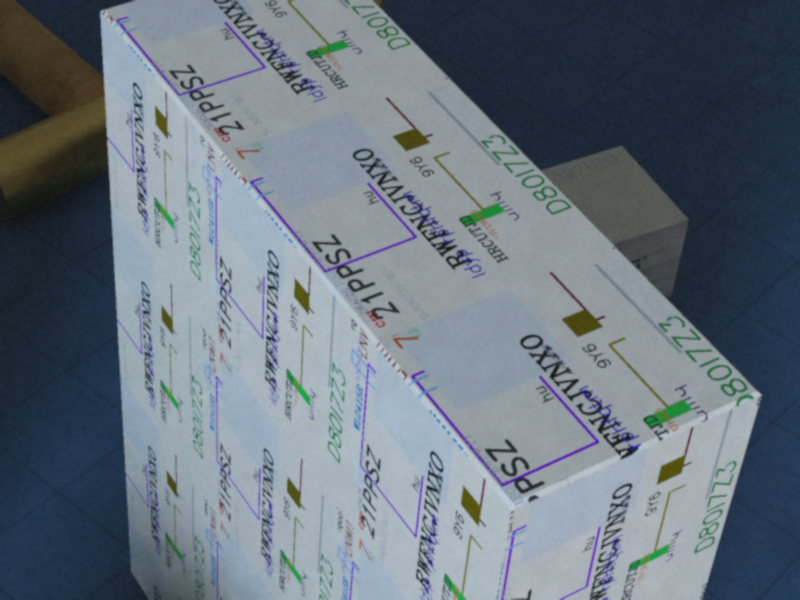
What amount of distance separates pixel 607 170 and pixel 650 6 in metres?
0.163

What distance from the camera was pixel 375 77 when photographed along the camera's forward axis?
0.425m

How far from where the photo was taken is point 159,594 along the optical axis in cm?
56.4

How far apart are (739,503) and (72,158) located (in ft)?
0.871

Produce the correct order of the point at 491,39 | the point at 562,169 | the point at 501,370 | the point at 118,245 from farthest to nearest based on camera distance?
the point at 491,39, the point at 562,169, the point at 118,245, the point at 501,370

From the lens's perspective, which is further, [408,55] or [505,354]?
[408,55]

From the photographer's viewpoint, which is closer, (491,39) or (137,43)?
(137,43)

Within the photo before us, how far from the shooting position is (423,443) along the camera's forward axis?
36.3 centimetres

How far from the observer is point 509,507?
0.341 meters

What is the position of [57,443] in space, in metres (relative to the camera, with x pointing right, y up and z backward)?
(-0.111, -0.046, -0.619)

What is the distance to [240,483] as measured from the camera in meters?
0.465

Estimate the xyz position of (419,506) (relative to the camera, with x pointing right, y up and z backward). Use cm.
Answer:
(0.4, -4.1, -37.5)

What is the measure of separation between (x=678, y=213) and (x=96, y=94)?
0.219m

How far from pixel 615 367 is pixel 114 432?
293 millimetres

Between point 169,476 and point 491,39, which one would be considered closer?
point 169,476

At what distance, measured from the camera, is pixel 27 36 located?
0.729m

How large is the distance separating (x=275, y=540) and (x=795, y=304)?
11.56 inches

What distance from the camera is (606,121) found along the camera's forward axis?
756mm

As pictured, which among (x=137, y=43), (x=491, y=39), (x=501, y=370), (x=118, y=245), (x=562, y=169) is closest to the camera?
(x=501, y=370)

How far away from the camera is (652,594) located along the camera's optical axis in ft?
1.295

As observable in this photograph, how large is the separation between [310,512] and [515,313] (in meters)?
0.083

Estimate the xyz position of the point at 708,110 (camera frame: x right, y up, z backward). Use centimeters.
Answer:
(12.3, 7.6, -76.5)

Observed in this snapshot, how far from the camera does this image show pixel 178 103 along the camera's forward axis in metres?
0.415
